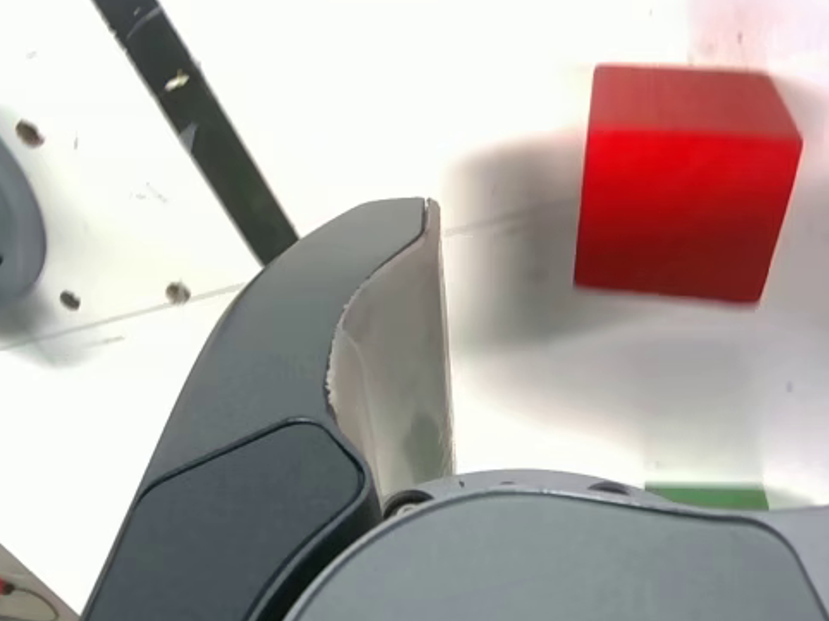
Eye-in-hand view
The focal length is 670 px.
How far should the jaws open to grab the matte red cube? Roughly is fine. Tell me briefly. Just about 0.04 metres.
